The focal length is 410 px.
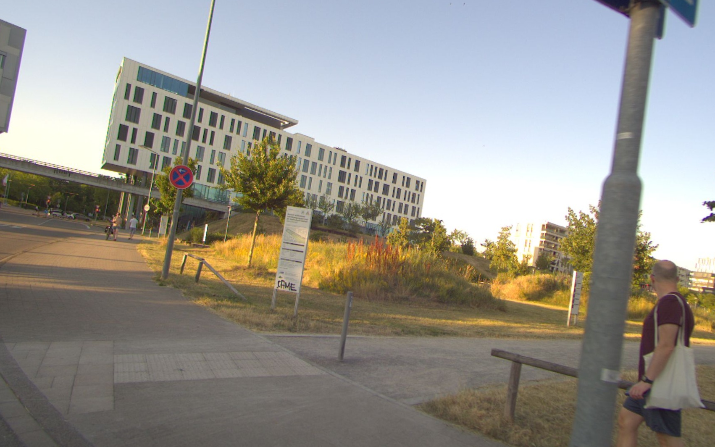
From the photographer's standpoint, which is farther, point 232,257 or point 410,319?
point 232,257

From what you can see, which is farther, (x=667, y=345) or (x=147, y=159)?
(x=147, y=159)

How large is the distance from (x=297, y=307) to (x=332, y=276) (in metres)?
5.55

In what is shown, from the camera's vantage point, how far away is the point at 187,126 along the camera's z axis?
80340mm

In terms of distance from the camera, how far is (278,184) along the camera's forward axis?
16706mm

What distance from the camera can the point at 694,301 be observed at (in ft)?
9.04

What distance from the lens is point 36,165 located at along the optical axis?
192ft

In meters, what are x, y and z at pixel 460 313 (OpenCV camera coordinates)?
(3.51, 2.96, 13.83)

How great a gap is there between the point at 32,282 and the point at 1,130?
7981 cm

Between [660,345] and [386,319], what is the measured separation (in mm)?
7314

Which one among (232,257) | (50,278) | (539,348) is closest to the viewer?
(50,278)

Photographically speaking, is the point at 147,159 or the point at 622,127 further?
the point at 147,159

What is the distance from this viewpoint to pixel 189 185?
10.8m

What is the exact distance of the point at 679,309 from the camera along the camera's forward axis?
108 inches

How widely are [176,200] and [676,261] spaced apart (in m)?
26.5

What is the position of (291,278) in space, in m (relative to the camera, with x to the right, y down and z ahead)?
(-1.28, 1.04, 8.05)

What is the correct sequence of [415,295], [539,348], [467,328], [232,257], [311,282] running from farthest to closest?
[232,257] > [311,282] > [415,295] > [467,328] > [539,348]

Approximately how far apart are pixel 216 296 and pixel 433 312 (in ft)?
22.8

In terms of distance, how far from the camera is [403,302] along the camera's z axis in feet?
45.0

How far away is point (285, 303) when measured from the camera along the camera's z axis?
9979 mm

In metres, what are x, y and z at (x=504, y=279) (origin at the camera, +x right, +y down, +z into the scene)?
(14.30, 5.24, 39.46)

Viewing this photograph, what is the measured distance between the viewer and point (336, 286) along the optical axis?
46.8 feet

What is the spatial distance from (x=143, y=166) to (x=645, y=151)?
84.8 meters
